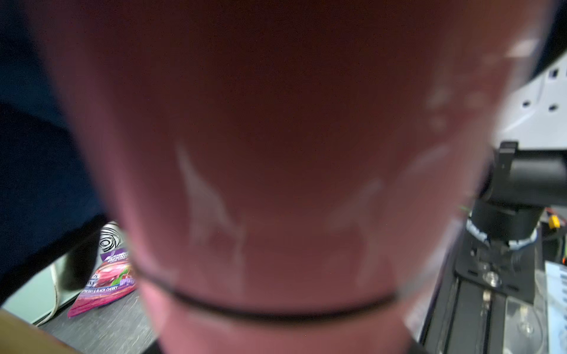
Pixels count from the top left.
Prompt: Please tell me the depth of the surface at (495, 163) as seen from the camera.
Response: About 23.2 cm

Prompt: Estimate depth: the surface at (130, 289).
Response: About 42.3 cm

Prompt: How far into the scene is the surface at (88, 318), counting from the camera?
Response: About 40.9 cm

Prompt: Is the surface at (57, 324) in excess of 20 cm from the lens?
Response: Yes

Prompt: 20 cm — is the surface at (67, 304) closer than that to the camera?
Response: No

